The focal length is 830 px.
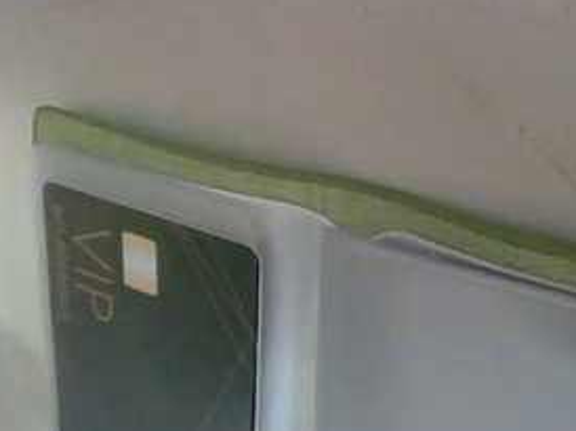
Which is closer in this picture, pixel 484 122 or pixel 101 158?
pixel 484 122

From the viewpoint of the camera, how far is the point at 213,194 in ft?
0.500

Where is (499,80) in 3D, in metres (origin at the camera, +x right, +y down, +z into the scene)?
(0.030, -0.019, 0.116)

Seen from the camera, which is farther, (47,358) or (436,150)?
(47,358)

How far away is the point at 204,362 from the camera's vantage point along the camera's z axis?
15.8 centimetres

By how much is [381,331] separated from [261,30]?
54 millimetres

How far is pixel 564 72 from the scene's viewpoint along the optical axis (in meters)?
0.110

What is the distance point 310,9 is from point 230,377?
0.068 metres

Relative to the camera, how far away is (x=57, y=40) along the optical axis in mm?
176

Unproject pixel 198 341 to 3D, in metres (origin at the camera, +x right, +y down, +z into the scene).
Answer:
(-0.016, 0.024, 0.158)

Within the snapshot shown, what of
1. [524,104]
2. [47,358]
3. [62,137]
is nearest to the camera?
[524,104]

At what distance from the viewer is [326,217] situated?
0.142 m

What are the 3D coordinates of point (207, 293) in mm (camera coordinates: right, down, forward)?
(-14, 14, 153)

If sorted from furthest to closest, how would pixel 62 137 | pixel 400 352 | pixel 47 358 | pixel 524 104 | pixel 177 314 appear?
pixel 47 358
pixel 62 137
pixel 177 314
pixel 400 352
pixel 524 104

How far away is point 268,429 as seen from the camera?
0.502ft

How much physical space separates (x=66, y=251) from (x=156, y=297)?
1.07 inches

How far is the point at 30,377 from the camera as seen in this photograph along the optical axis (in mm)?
218

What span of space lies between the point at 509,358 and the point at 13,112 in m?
0.125

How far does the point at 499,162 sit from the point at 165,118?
7.0 centimetres

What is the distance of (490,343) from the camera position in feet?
0.410

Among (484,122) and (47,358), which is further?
(47,358)

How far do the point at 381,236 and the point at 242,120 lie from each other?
3.4 cm

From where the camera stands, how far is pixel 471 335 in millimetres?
127
